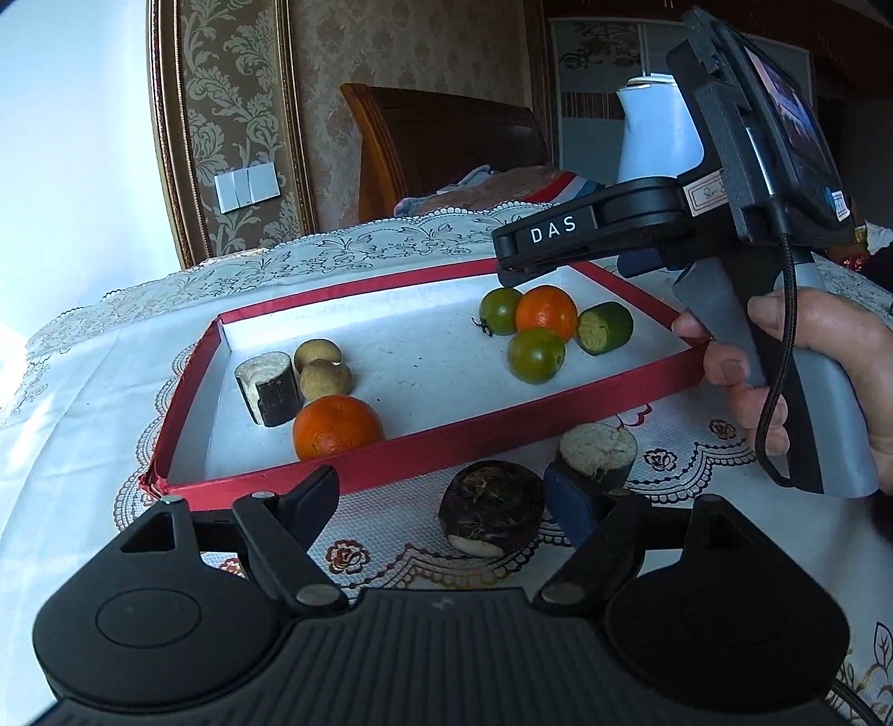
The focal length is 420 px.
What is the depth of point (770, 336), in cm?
12.4
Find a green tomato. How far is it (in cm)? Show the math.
Location: (537, 349)
Edge pixels: (507, 356), (564, 356)
Apparent size = 564 − 507 = 57 px
True size ≈ 3.3 cm
Distance from the camera = focal length × true size / apparent size = 420 × 3.3 / 57 = 24.3 cm
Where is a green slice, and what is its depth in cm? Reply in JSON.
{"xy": [603, 326], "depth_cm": 25.6}
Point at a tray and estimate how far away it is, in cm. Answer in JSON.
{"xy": [445, 394], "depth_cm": 24.5}
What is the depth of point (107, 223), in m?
0.584
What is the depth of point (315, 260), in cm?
51.0
